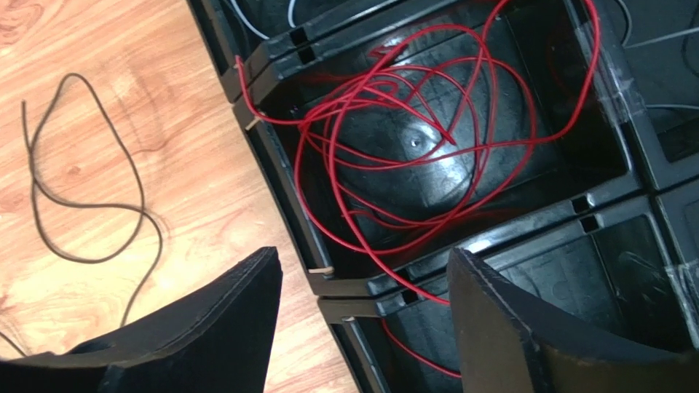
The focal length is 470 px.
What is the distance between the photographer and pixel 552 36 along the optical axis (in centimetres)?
23.1

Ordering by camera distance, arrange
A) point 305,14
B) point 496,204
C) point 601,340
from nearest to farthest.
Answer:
point 601,340 → point 496,204 → point 305,14

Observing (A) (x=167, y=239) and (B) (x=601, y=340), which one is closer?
(B) (x=601, y=340)

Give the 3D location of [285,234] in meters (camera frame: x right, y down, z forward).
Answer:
(-0.041, 0.025, 0.306)

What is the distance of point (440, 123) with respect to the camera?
0.286 metres

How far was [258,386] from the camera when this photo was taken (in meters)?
0.119

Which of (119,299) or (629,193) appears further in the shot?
(119,299)

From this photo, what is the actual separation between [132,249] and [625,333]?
12.81 inches

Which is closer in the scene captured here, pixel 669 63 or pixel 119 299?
pixel 669 63

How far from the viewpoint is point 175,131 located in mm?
307

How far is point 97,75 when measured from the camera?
30.9cm

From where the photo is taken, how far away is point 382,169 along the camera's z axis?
0.291 metres

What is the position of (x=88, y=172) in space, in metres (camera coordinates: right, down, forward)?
(-0.173, -0.016, 0.315)

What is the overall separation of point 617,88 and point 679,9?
0.123 m

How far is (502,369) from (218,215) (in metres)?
0.250

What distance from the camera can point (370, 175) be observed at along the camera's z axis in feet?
0.970

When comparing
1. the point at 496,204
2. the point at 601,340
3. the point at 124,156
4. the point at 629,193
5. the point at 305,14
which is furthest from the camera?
the point at 124,156

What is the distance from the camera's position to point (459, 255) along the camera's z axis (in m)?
0.131

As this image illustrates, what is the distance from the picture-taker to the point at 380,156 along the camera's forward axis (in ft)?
0.963

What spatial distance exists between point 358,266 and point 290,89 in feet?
0.322

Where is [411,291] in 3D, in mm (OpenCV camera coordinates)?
(30, 45, 221)

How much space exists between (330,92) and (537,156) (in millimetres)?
131

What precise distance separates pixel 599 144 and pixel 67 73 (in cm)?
32.2
